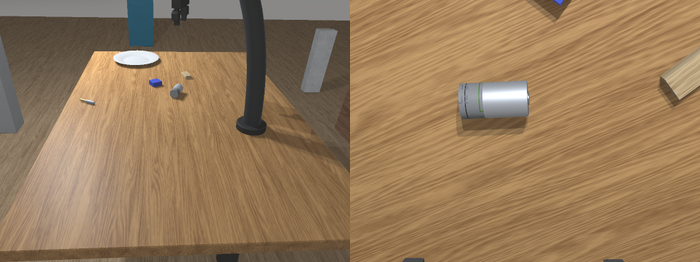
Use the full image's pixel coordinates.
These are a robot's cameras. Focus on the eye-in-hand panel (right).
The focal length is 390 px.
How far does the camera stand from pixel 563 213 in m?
0.419

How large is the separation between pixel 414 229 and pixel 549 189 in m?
0.156

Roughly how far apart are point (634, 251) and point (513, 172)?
168 mm

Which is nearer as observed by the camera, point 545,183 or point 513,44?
point 513,44

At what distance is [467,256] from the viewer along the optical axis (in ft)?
1.448

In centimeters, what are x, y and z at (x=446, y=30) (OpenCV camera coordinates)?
(-7.0, -9.1, 35.1)

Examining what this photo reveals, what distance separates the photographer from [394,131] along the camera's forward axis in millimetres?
388

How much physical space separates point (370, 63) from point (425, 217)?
0.560 ft

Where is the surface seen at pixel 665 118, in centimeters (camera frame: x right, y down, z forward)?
(13.9, -1.3, 37.8)

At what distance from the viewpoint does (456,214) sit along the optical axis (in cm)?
42.1

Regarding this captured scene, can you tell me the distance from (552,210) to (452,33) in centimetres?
21.0

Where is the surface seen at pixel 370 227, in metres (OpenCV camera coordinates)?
(-0.169, 0.106, 0.429)

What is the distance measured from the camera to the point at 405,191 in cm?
41.2

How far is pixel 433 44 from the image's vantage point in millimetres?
356

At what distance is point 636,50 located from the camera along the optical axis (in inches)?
13.95

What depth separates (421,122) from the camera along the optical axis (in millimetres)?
384

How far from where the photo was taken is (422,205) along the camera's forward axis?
1.372 ft

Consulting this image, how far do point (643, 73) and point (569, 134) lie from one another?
92mm
